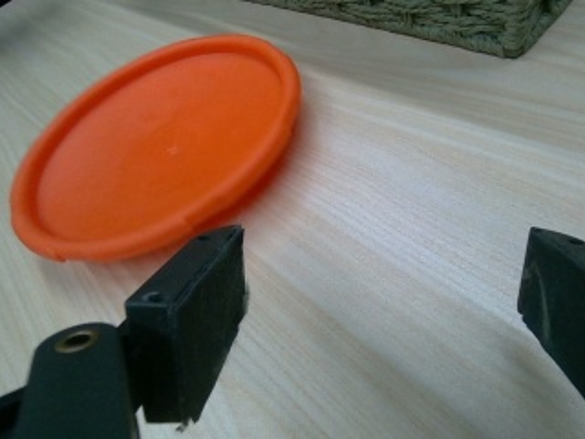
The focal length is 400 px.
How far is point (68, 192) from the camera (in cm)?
20.0
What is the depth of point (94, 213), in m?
0.189
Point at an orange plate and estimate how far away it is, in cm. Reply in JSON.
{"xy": [156, 150], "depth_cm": 21.1}
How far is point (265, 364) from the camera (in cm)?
13.3
